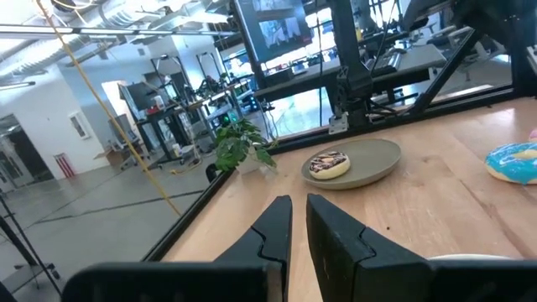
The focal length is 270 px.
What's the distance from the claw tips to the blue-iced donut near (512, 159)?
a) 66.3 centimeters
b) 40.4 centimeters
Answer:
b) 40.4 centimeters
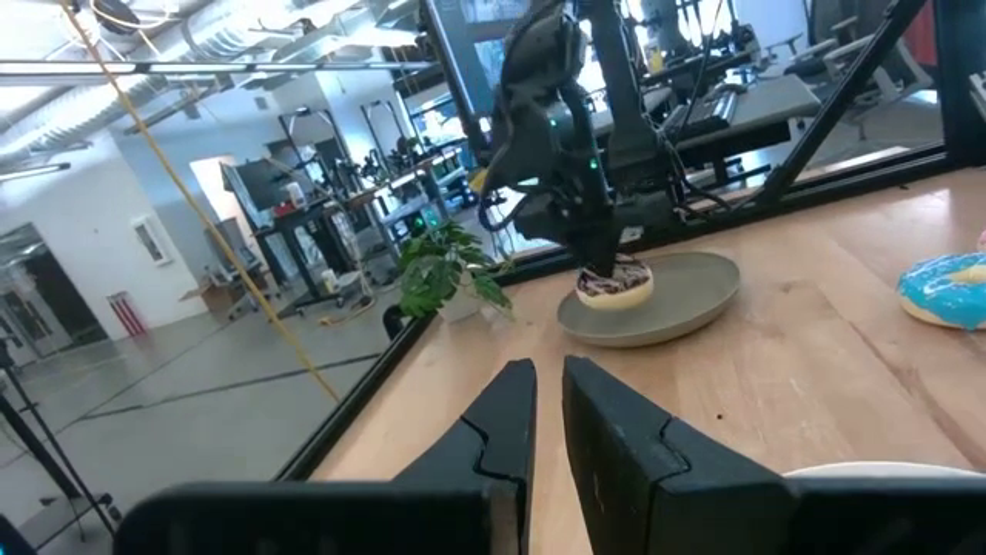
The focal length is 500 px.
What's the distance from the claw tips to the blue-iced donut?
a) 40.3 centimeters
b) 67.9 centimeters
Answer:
a) 40.3 centimeters
